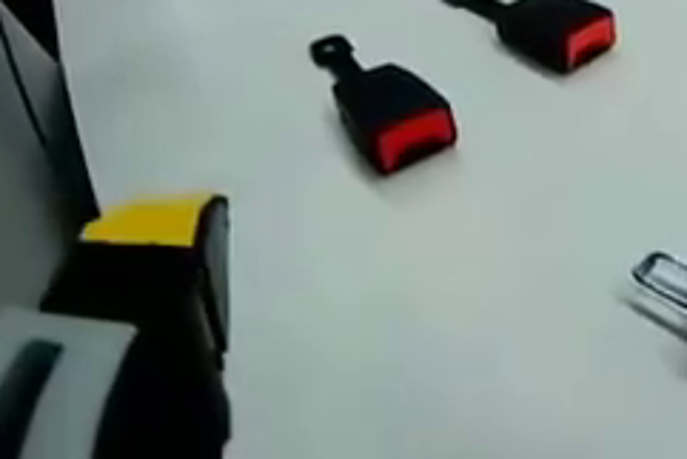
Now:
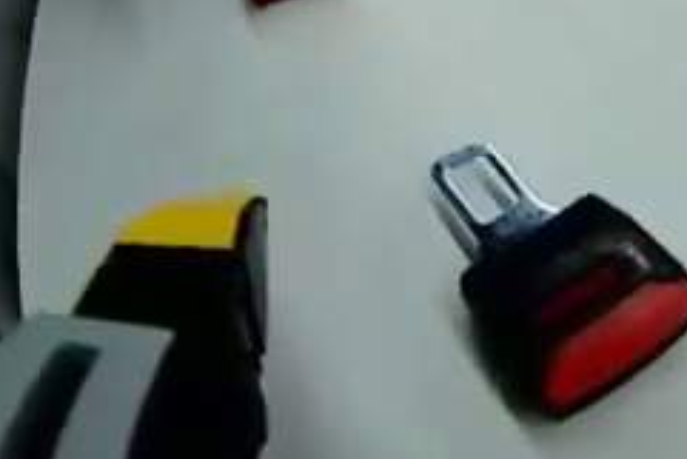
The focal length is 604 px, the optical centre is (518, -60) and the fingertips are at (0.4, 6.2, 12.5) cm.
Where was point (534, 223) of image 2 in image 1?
out of view
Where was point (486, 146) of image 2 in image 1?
[662, 252]
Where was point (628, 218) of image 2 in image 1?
out of view
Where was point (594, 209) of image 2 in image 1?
out of view
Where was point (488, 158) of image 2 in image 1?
[668, 259]
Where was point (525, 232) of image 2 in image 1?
out of view
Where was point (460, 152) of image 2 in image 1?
[647, 259]
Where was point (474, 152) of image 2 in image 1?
[656, 257]
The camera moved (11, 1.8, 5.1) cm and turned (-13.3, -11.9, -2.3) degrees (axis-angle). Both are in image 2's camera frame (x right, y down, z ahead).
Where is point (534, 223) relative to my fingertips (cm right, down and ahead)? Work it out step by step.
Match in image 1: out of view, so can't triangulate
Depth: about 14.8 cm
Right of the camera: about 0.4 cm
Down from the camera: about 7.5 cm
Offset = (right, down, depth) - fingertips = (0.4, 7.5, 14.8) - (0.4, 6.2, 12.5) = (0.0, 1.3, 2.3) cm
Between the fingers? no
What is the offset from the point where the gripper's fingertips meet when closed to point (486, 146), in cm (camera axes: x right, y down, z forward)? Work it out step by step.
Match in image 1: (662, 252)
Lens distortion: significant, but it mostly cancels in the depth
Without the rotation = (662, 252) rotated by (13.3, 11.9, 2.3) degrees = (774, 113)
Shift in x = 774 - 486 = 288 px
Pixels from centre = 774 - 518 = 256 px
Depth = (focal length * move right - pixels from centre * move ahead) / shift = (604 * 11 - 256 * 5.1) / 288 = (6644 - 1305.6) / 288 = 5338.4 / 288 = 18.5 cm
Right of the camera: about -1.0 cm
Down from the camera: about 6.6 cm
Offset = (right, down, depth) - fingertips = (-1.0, 6.6, 18.5) - (0.4, 6.2, 12.5) = (-1.4, 0.4, 6.0) cm
Between the fingers? no
